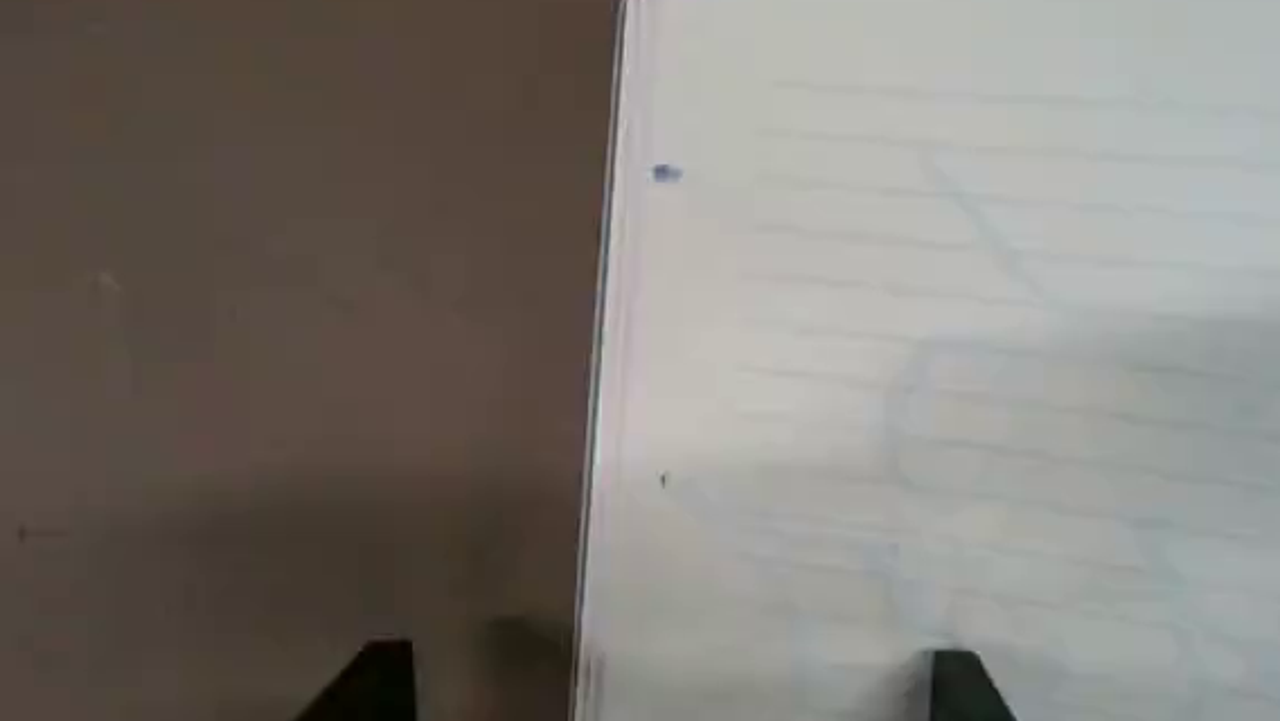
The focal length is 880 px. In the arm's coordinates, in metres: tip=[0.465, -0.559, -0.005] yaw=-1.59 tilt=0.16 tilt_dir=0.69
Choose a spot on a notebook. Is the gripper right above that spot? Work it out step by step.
Notebook: pixel (1017, 345)
Going straight down, the gripper lands at: (676, 658)
Error right in the image ≈ 0.058 m
Error up in the image ≈ 0.055 m
Image right, in the arm's axes = (cos(yaw), sin(yaw)) = (cos(-1.59), sin(-1.59)) = (-0.019, -1.000)
Image up, in the arm's axes = (-sin(yaw), cos(yaw)) = (1.000, -0.019)
Move = error right · image right + error up · image up = 0.058 · (-0.019, -1.000) + 0.055 · (1.000, -0.019) = (0.054, -0.059) m
Goal = tip + move = (0.465, -0.559) + (0.054, -0.059) = (0.519, -0.618) m
Distance to move = √(0.054² + (-0.059)²) = 0.080 m
Lined up (within 0.02 m)? 0.080 ≥ 0.02, so no
